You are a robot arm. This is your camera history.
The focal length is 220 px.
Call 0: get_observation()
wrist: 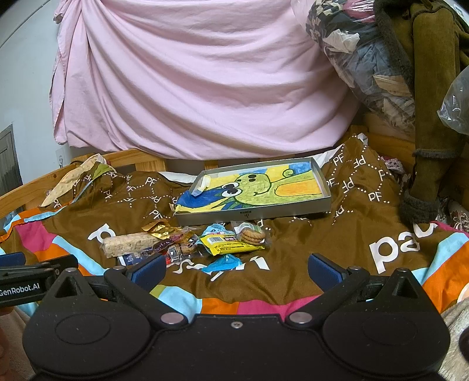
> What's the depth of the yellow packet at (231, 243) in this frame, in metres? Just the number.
0.376
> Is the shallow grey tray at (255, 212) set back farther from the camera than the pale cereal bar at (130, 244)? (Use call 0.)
yes
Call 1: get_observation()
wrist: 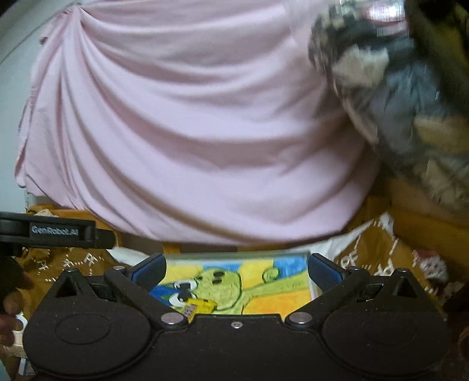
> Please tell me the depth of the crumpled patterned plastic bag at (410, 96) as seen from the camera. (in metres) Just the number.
0.208
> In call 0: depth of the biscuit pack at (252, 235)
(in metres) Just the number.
0.386
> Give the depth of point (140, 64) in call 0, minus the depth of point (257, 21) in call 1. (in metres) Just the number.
0.156
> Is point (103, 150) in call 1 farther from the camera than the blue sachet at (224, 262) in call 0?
yes
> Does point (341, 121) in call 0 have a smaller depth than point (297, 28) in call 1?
no
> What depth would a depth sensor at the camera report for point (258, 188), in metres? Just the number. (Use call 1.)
0.497
